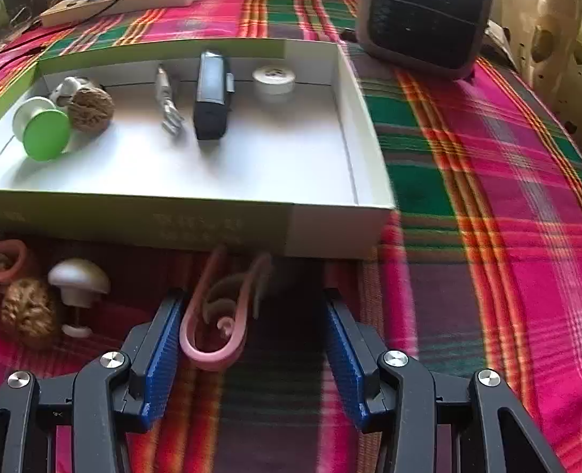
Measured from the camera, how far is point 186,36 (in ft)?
0.88

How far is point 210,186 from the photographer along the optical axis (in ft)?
0.52

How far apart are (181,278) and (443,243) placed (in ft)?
0.41

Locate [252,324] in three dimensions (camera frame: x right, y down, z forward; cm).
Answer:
(-1.4, 3.4, 12.3)

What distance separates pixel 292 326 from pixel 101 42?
342 mm

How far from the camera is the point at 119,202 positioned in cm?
10.9

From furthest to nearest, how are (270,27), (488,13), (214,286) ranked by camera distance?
(270,27) → (488,13) → (214,286)

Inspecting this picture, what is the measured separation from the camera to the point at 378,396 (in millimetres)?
75

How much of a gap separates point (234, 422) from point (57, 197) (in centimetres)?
11.0

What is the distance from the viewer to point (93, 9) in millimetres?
318

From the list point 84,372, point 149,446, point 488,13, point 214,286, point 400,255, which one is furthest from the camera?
point 488,13

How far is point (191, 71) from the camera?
204 mm

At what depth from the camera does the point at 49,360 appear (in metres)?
0.10

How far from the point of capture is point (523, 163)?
0.660 ft

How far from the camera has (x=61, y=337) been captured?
107 millimetres

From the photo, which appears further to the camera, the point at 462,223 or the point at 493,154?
the point at 493,154

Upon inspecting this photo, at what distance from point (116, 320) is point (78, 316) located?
17 mm

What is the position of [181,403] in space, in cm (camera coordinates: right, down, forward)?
(-3.7, 6.1, 10.3)

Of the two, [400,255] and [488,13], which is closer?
[400,255]

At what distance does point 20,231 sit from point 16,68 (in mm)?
283

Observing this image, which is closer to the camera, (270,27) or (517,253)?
(517,253)

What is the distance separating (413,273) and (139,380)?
0.12 metres

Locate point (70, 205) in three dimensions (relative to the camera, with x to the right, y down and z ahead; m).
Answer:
(-0.088, -0.011, 0.111)
